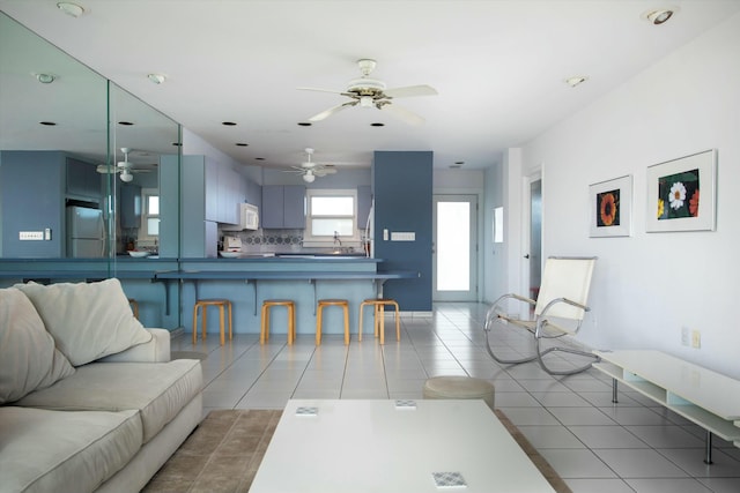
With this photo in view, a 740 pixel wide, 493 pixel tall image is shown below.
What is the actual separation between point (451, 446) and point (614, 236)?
3.31m

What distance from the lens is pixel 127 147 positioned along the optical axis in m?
4.59

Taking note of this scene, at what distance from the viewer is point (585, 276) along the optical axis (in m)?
4.13

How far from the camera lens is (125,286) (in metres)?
5.15

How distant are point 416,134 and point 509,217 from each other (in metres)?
1.96

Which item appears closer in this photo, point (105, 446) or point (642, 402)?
point (105, 446)

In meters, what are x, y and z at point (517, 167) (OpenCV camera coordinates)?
(2.16, -1.15, 6.89)

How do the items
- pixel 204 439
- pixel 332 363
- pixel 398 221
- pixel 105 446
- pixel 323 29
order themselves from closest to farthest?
pixel 105 446 < pixel 204 439 < pixel 323 29 < pixel 332 363 < pixel 398 221

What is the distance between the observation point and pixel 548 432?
270 centimetres

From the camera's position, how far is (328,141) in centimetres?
651

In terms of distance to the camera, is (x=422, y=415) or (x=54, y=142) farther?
(x=54, y=142)

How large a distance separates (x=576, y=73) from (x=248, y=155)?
5206 mm

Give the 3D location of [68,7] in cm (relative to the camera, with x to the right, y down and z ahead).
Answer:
(-180, -143, 282)

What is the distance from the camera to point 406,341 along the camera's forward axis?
5285 millimetres

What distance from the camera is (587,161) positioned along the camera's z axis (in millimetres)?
4820

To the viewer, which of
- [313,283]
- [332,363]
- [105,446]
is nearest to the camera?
[105,446]

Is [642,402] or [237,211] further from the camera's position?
[237,211]

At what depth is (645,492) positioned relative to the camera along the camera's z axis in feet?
6.74

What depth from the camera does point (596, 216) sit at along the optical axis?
4.60 meters

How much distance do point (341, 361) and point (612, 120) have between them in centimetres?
333

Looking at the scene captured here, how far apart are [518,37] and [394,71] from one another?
104 centimetres

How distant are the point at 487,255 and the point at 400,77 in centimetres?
510

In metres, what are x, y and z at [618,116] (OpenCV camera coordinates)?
(2.23, -1.18, 4.24)
